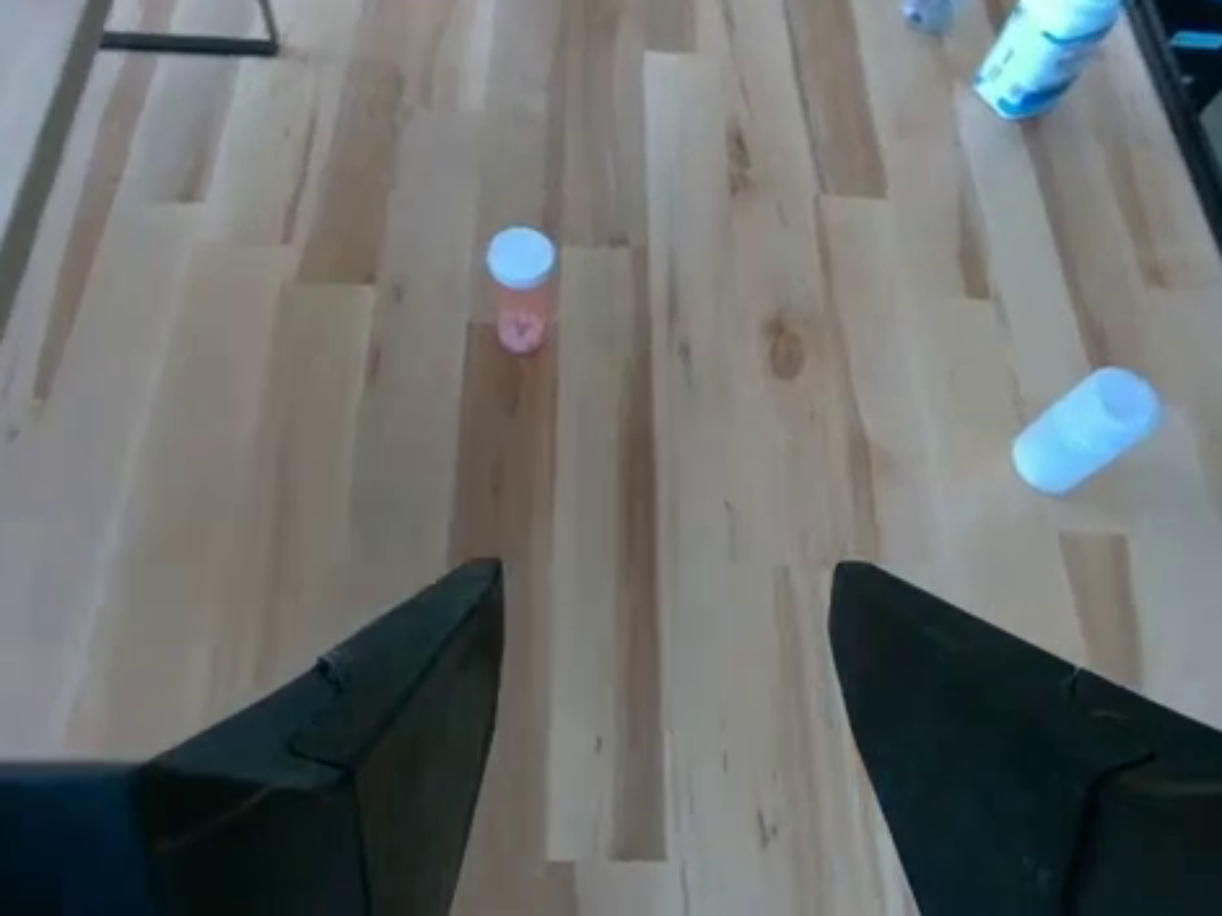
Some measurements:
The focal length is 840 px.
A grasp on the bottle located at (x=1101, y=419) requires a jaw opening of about 3 centimetres.
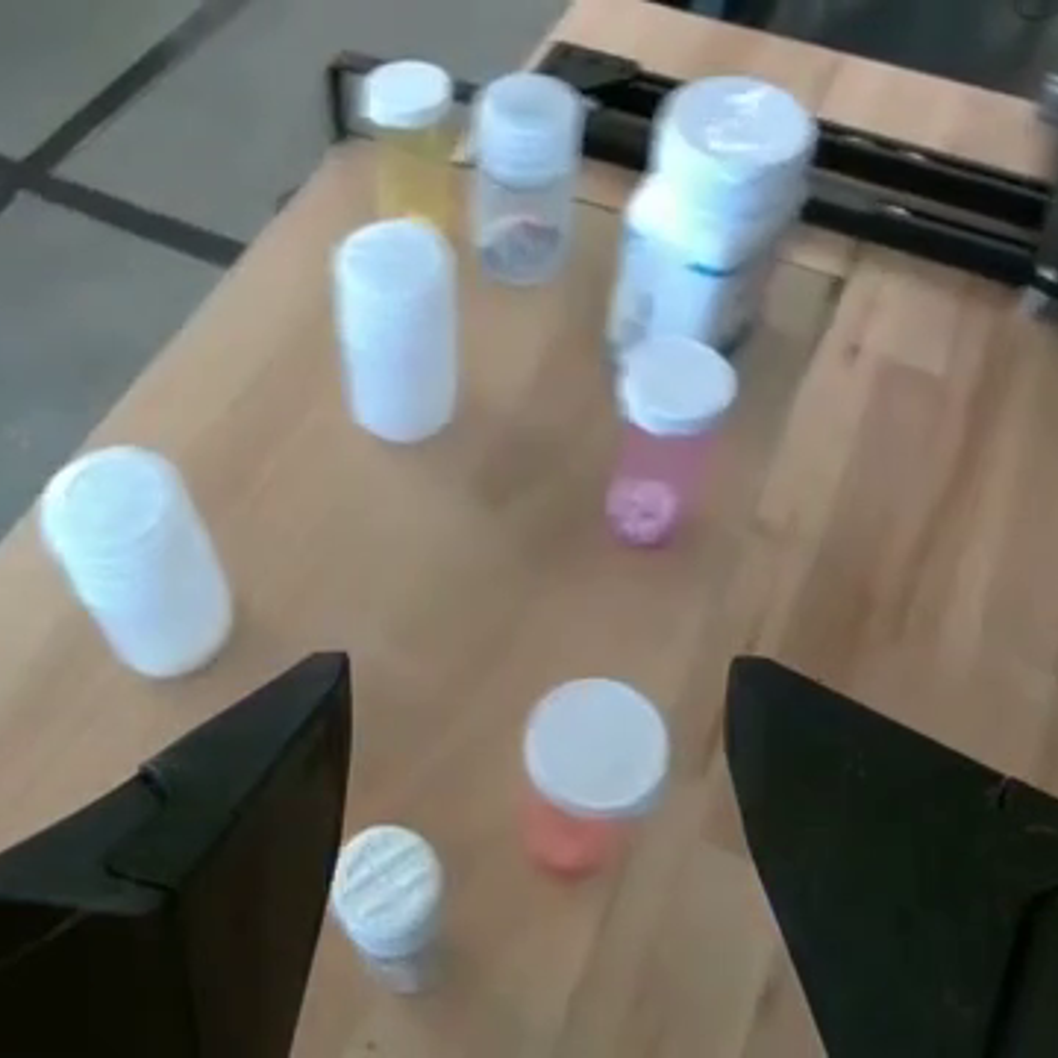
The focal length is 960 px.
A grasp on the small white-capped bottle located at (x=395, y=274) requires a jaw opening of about 3 centimetres.
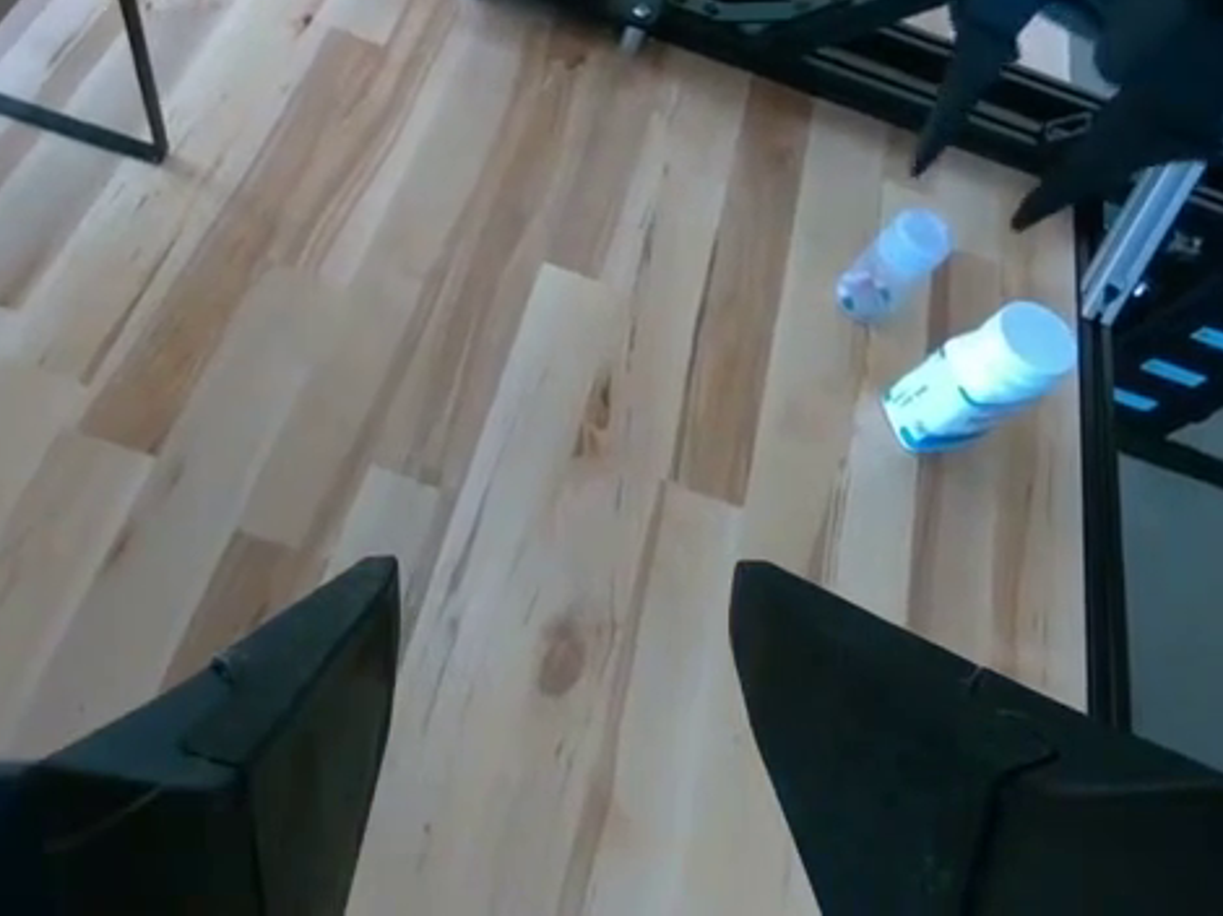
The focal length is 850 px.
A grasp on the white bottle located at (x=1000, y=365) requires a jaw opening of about 4 centimetres.
